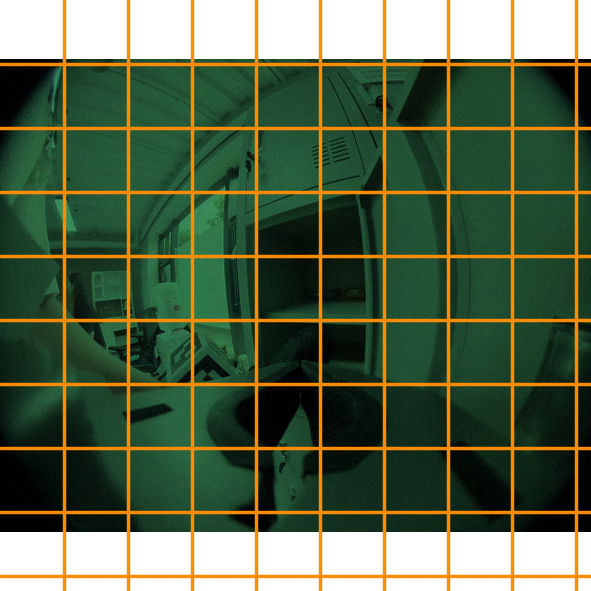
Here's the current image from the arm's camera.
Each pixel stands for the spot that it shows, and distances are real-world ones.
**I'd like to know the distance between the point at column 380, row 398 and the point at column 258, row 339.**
Estimated: 31.5 centimetres.

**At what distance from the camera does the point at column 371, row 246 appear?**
Depth: 19.2 centimetres.

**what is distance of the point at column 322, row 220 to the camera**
Close to 30.3 centimetres.

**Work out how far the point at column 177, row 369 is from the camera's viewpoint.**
Depth: 13.0 centimetres.

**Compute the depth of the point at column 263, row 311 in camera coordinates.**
The depth is 35.6 centimetres.

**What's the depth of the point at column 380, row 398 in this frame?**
That's 5.4 centimetres.

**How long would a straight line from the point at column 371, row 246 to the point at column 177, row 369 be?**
Estimated: 29.2 centimetres.

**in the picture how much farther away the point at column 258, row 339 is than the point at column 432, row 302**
Close to 26.5 centimetres.

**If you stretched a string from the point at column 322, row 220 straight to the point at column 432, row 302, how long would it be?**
My estimate is 28.9 centimetres.

